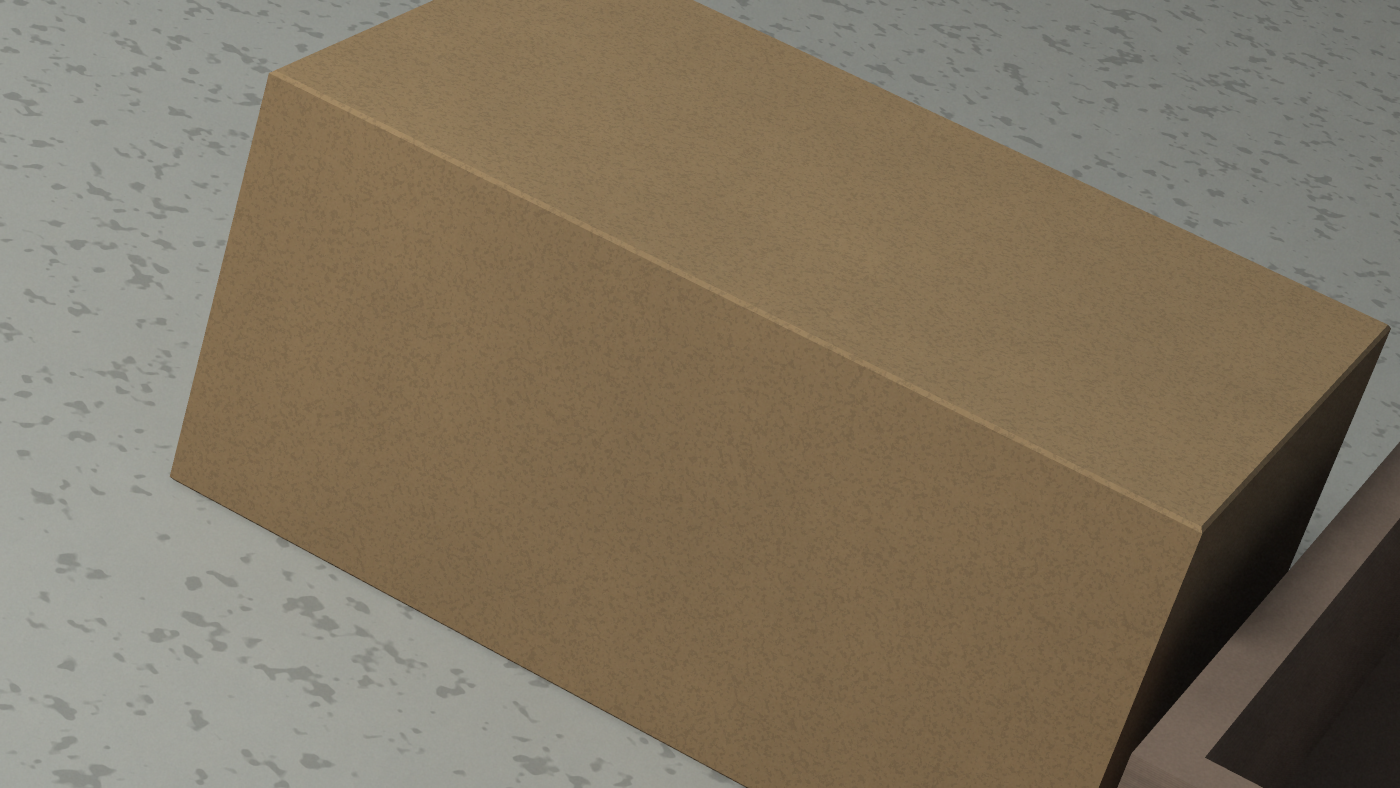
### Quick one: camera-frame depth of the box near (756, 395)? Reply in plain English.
Estimated at 68.4 centimetres.

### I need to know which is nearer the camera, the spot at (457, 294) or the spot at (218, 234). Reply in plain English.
The spot at (457, 294) is nearer.

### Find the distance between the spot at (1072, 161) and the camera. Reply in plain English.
The camera is 104.5 centimetres from the spot at (1072, 161).

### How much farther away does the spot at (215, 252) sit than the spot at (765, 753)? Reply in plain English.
It's 13.9 centimetres farther away.

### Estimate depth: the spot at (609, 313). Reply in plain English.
The camera is 69.3 centimetres from the spot at (609, 313).

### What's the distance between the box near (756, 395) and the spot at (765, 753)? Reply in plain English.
Close to 7.5 centimetres.

